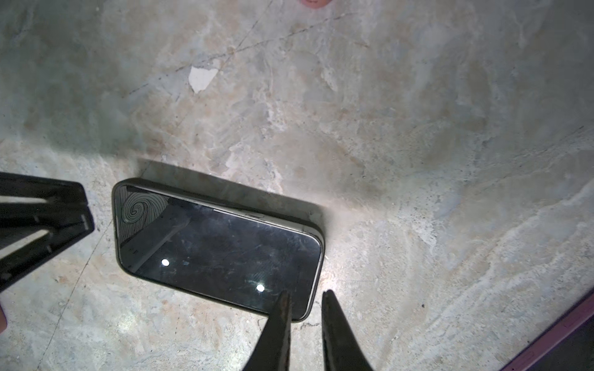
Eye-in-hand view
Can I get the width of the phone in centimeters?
7.4 cm.
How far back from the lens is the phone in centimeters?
15.2 cm.
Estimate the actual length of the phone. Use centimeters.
15.3 cm.
